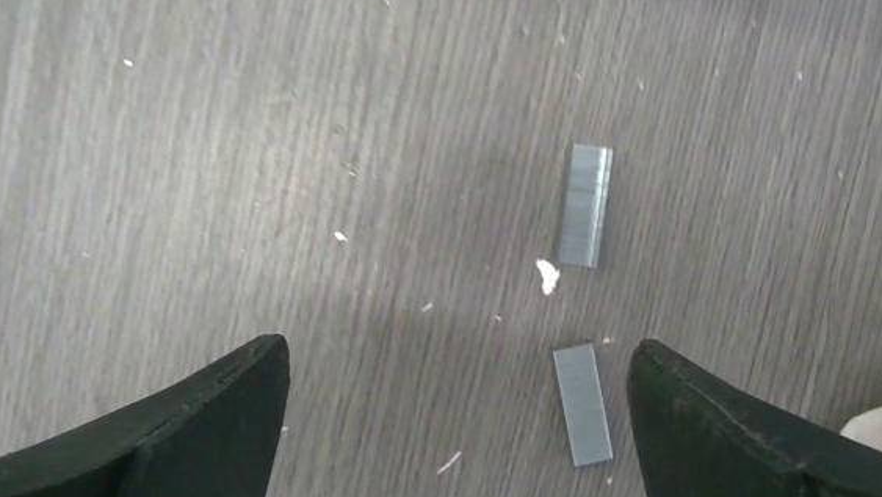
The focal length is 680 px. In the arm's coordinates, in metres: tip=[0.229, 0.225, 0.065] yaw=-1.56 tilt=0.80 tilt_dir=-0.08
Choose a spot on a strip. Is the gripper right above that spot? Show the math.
Strip: at (574, 359)
Where the gripper would land: (438, 315)
Offset right in the picture ~ 0.040 m
Offset up in the picture ~ -0.012 m
Picture right, in the arm's axes = (cos(yaw), sin(yaw)) = (cos(-1.56), sin(-1.56)) = (0.011, -1.000)
Picture up, in the arm's axes = (-sin(yaw), cos(yaw)) = (1.000, 0.011)
Move = offset right * picture right + offset up * picture up = 0.040 * (0.011, -1.000) + (-0.012) * (1.000, 0.011) = (-0.012, -0.040) m
Goal = tip + move = (0.229, 0.225) + (-0.012, -0.040) = (0.217, 0.185) m
Length of the move = sqrt((-0.012)**2 + (-0.040)**2) = 0.042 m
Lined up (within 0.02 m)? 0.042 >= 0.02, so no
